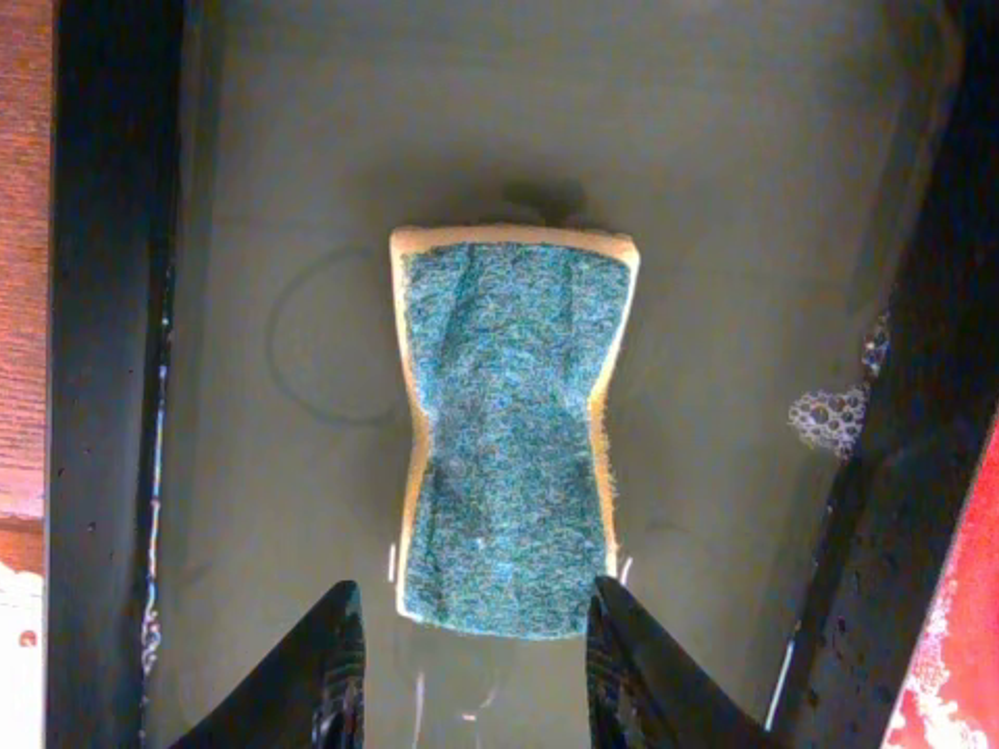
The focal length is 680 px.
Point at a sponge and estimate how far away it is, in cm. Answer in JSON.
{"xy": [513, 292], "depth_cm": 14.3}
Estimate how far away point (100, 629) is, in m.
0.17
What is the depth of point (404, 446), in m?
0.18
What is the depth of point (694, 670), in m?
0.07
